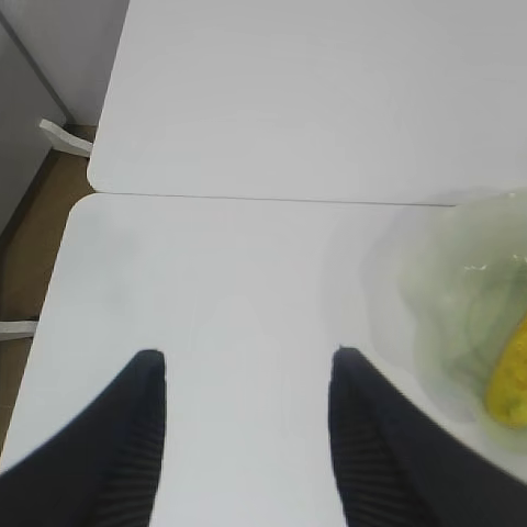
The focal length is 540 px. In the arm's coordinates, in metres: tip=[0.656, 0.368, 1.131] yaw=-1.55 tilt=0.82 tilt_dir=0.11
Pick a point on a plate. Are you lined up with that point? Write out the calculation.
Plate: at (434, 276)
Spot straight below the gripper: (282, 480)
Gap right in the picture ≈ 0.139 m
Gap up in the picture ≈ 0.165 m
Picture right, in the arm's axes = (cos(yaw), sin(yaw)) = (cos(-1.55), sin(-1.55)) = (0.021, -1.000)
Picture up, in the arm's axes = (-sin(yaw), cos(yaw)) = (1.000, 0.021)
Move = gap right × picture right + gap up × picture up = 0.139 × (0.021, -1.000) + 0.165 × (1.000, 0.021) = (0.168, -0.136) m
Target = tip + move = (0.656, 0.368) + (0.168, -0.136) = (0.824, 0.232) m
Distance to move = √(0.168² + (-0.136)²) = 0.216 m
Lined up (within 0.02 m)? 0.216 ≥ 0.02, so no
